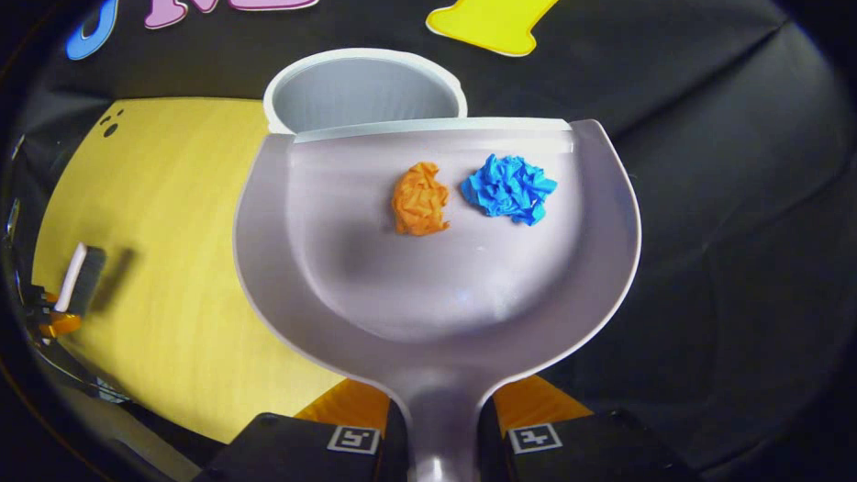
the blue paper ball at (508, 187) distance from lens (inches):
6
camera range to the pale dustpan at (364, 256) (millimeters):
168
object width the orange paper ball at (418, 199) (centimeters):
3
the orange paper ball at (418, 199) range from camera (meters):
0.16
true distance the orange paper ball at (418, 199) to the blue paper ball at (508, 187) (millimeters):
52
